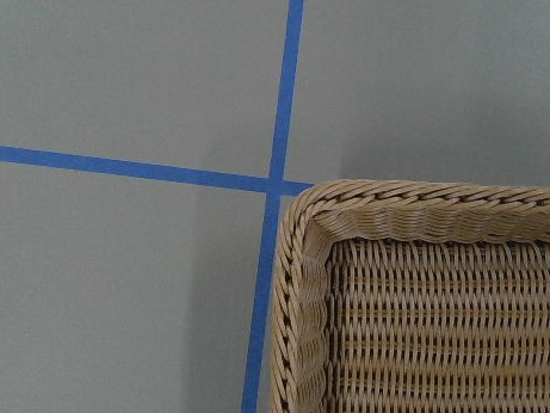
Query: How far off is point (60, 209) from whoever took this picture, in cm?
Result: approximately 37.1 cm
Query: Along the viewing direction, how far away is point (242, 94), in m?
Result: approximately 0.380 m
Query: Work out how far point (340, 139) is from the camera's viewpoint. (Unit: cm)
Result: approximately 38.2 cm
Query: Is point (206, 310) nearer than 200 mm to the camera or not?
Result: no
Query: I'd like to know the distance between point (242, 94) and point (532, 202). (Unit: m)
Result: approximately 0.196 m
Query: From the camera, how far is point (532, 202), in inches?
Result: approximately 12.5 in
